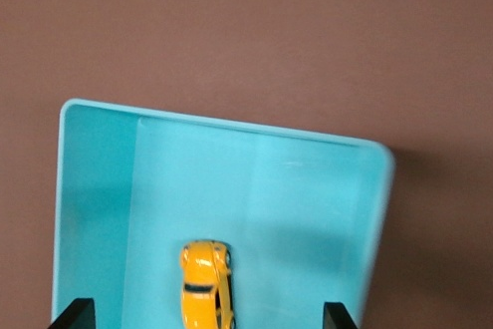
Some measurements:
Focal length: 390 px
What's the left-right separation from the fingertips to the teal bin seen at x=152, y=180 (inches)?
left: 2.9 in
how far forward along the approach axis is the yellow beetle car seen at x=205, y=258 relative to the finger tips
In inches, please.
7.7 in
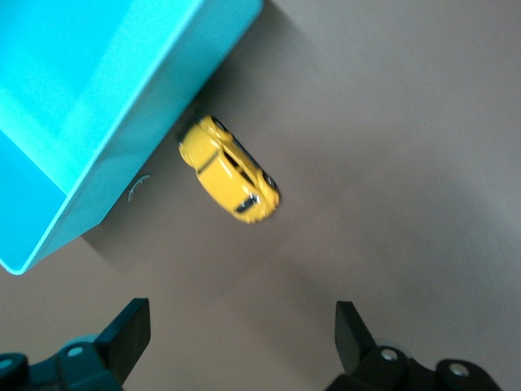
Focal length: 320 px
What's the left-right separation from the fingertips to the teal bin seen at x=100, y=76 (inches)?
left: 6.1 in
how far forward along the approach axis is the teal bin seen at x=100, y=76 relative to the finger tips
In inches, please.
6.6 in
